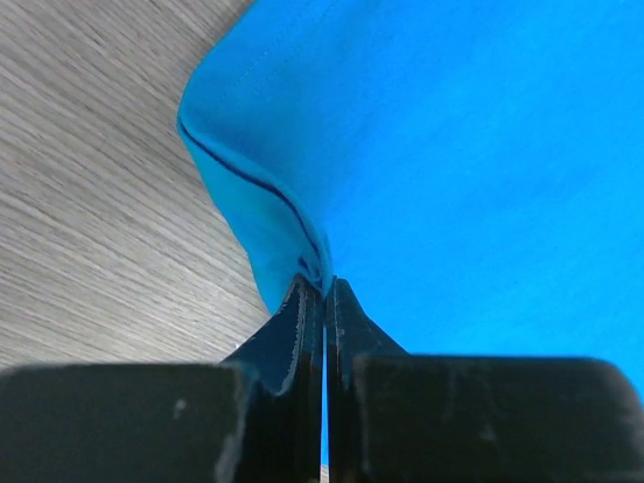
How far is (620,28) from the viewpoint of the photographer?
18.8cm

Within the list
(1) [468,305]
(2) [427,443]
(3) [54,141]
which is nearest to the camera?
(2) [427,443]

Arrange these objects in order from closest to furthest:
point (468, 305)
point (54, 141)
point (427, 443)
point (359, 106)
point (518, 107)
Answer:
point (427, 443) → point (54, 141) → point (359, 106) → point (518, 107) → point (468, 305)

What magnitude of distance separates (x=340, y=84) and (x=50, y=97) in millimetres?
94

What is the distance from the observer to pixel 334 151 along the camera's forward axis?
177 millimetres

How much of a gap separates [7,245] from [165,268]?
5.3 cm

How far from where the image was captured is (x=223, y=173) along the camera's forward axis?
161mm

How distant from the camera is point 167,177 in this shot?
164mm

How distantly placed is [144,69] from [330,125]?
6.6cm

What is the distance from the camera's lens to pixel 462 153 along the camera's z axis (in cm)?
19.5

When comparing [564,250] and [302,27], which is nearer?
[302,27]

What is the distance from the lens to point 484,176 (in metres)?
0.204

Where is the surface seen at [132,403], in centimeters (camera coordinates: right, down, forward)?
(-1.3, 1.1, 3.3)

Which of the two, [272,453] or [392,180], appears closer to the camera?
[272,453]

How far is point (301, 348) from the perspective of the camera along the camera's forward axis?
0.282ft

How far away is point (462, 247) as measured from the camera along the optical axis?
218 millimetres

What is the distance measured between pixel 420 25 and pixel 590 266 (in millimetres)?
174

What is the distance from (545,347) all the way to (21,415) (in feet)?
0.966

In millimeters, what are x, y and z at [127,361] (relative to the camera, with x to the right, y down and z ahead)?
(-84, 51, 199)

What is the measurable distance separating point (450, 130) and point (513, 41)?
0.137 feet

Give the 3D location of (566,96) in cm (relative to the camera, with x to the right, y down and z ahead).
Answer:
(10.8, -6.4, 19.6)

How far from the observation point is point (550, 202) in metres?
0.222

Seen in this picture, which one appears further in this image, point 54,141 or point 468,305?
point 468,305
